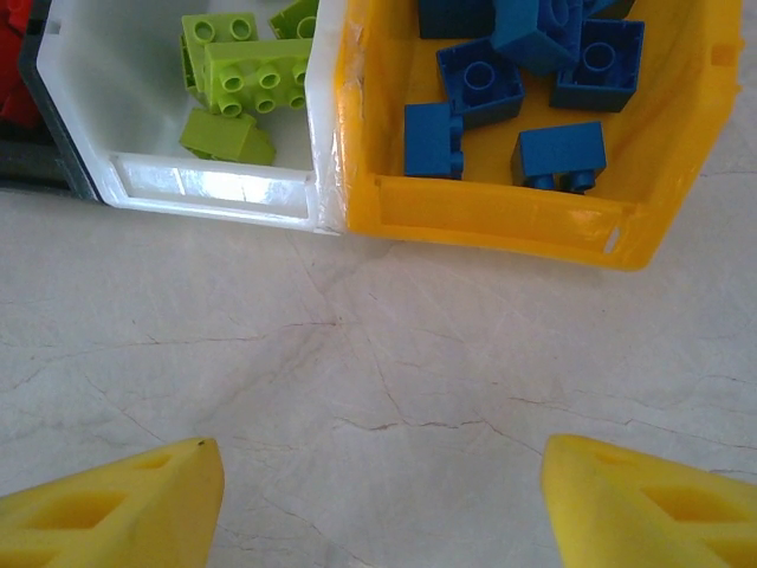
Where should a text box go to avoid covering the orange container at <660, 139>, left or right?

left

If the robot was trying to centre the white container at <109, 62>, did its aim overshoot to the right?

yes

